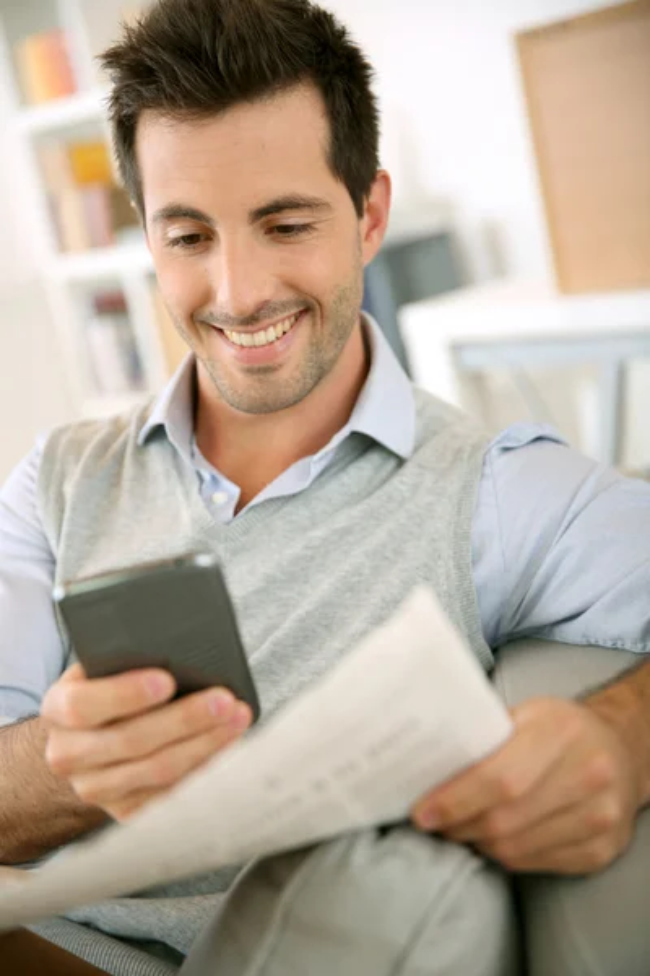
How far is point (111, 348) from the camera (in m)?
2.998
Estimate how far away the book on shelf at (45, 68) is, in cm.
280.1
